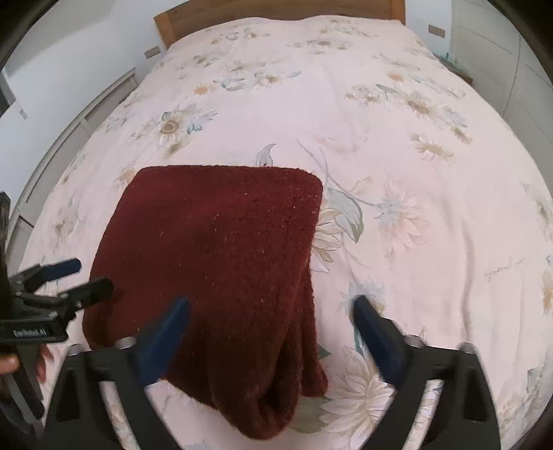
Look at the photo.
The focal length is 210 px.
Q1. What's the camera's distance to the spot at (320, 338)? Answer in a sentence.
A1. Looking through the camera, the spot at (320, 338) is about 17.5 centimeters away.

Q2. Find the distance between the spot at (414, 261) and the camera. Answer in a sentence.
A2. The spot at (414, 261) appears at a camera distance of 18.5 centimeters.

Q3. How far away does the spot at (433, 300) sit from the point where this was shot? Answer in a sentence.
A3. The estimated depth of the spot at (433, 300) from the camera is 16.2 centimeters.

